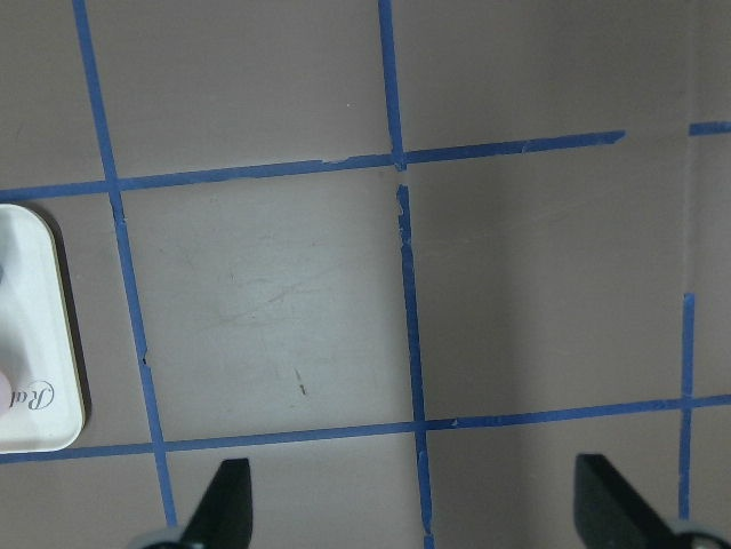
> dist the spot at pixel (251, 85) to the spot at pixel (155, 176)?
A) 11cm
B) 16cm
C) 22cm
A
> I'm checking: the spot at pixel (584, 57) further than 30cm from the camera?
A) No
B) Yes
B
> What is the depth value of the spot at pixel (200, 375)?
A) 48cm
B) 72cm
A
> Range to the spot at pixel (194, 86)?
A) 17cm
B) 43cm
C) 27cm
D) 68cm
B
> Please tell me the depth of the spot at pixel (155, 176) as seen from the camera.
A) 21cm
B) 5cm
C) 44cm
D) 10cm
C
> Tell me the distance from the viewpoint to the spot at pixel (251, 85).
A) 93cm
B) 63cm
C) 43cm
C
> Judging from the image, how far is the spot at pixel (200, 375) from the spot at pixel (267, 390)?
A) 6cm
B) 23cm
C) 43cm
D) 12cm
A
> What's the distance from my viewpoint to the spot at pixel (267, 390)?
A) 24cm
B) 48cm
B
